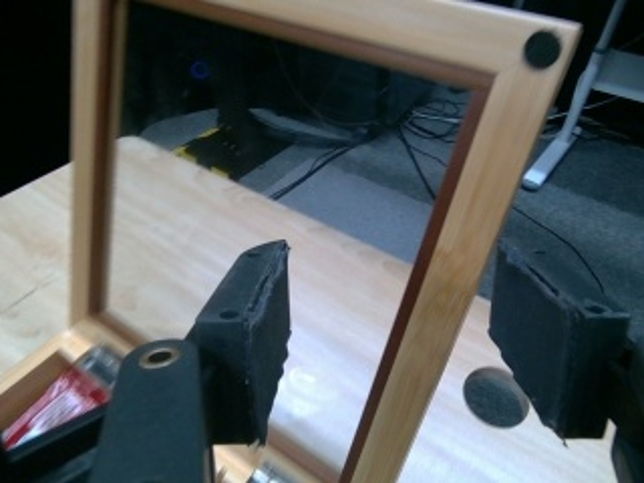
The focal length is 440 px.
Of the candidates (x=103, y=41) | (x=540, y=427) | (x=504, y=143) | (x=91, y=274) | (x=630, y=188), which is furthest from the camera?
(x=630, y=188)

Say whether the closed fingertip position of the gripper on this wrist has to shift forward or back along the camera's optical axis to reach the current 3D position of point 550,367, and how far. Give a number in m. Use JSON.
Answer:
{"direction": "back", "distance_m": 0.038}

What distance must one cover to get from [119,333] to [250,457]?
11.3cm

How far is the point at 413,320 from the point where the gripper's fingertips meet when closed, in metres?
0.048

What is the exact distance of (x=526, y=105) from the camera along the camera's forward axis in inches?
4.49

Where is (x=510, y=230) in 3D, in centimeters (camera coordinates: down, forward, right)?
(-3.6, 137.3, 61.0)

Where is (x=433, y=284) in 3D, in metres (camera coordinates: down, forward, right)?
(0.014, 0.142, 0.037)

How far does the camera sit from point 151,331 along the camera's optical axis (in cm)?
27.0

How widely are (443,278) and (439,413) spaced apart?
0.219 meters

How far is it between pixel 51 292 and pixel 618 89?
1794mm

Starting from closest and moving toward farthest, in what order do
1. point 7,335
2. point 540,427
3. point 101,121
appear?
point 101,121 < point 540,427 < point 7,335

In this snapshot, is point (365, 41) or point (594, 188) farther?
point (594, 188)

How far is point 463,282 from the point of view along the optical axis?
0.137 metres

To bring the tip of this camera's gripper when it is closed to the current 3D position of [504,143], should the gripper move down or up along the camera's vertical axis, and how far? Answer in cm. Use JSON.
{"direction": "up", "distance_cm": 3.4}

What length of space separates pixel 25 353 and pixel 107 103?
26.6cm

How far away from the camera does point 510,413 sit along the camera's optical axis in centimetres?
31.7

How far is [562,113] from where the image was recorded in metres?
1.762

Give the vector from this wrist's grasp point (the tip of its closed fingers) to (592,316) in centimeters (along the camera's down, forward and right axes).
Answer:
(0.5, -4.6, 2.5)

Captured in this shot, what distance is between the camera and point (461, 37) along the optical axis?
12.0 centimetres

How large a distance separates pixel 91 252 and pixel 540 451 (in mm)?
321

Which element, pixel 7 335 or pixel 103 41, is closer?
pixel 103 41

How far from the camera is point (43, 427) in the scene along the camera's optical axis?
0.272 metres

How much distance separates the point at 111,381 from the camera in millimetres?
269

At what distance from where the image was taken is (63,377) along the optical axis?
292mm

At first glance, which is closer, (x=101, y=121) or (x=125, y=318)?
(x=101, y=121)

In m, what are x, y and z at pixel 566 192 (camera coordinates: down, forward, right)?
(-0.177, 1.498, 0.876)

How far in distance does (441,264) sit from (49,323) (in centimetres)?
37.6
